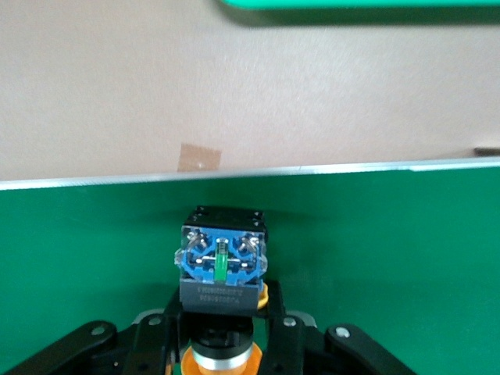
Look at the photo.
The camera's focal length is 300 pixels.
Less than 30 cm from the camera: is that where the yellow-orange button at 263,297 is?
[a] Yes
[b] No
[a] Yes
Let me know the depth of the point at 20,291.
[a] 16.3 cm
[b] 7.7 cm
[a] 16.3 cm
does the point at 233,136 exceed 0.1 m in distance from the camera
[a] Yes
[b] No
[a] Yes
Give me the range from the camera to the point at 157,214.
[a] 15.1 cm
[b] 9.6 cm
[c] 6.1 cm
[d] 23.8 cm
[a] 15.1 cm
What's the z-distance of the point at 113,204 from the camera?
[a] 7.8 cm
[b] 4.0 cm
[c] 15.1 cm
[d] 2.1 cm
[c] 15.1 cm
